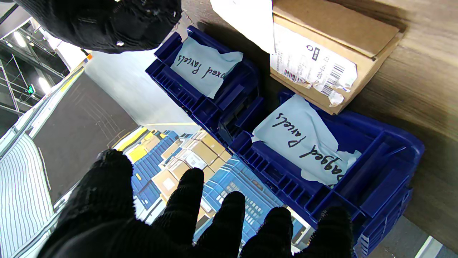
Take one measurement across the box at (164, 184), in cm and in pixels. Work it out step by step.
Physical span: about 5.9 cm
Endpoints: (159, 189), (174, 177)
Apparent span = sqrt((174 - 159)^2 + (189 - 177)^2) = 19 px
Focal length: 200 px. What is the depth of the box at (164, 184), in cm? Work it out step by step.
Depth = focal length * physical span / apparent span = 200 * 5.9 / 19 = 62.1 cm
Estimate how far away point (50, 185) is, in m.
0.738
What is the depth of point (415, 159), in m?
0.204
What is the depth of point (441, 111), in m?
0.173
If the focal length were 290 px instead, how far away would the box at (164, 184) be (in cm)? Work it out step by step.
Depth = focal length * physical span / apparent span = 290 * 5.9 / 19 = 90.1 cm
